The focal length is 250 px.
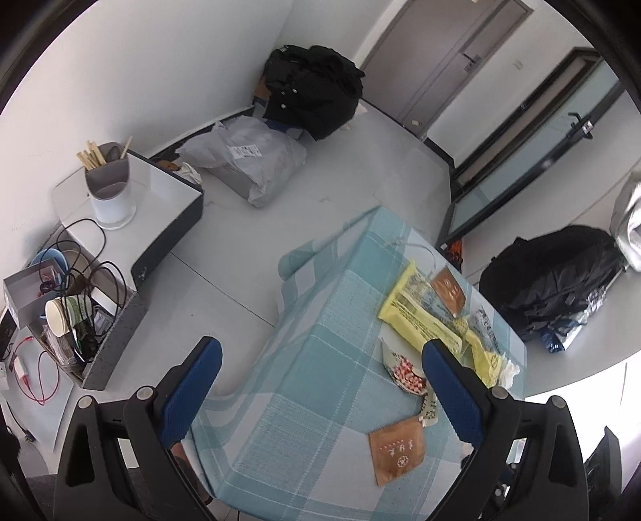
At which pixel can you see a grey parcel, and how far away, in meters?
[248, 160], 0.682 meters

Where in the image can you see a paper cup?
(76,317)

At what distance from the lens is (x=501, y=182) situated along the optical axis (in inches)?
36.75

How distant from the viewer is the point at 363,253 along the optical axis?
10.80 inches

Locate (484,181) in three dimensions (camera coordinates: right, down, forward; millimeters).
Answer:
(1004, -560, 1184)

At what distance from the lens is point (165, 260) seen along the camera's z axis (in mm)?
570

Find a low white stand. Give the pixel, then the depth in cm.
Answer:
(160, 200), 51.2 cm

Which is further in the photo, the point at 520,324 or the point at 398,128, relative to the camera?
the point at 398,128

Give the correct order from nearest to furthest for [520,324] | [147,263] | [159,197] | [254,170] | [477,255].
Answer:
1. [147,263]
2. [520,324]
3. [159,197]
4. [254,170]
5. [477,255]

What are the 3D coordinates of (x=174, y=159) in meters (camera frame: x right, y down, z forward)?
(-0.477, -0.372, 0.644)

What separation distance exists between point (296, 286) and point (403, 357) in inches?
11.98

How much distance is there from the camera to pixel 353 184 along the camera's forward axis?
1073 millimetres

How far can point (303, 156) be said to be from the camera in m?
0.90

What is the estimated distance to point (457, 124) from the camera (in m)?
1.68

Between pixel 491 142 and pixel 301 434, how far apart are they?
2.22 meters

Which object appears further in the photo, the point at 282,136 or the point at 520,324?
the point at 282,136

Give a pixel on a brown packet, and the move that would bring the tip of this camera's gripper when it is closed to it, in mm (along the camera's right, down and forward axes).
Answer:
(397, 449), offset (73, 131, 50)

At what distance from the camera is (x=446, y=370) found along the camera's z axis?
8.1cm

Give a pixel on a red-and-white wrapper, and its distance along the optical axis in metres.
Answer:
(405, 371), 0.216 metres

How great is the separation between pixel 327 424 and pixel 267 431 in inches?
1.97

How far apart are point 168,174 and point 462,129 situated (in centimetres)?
232.7

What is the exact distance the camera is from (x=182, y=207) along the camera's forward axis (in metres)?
0.52
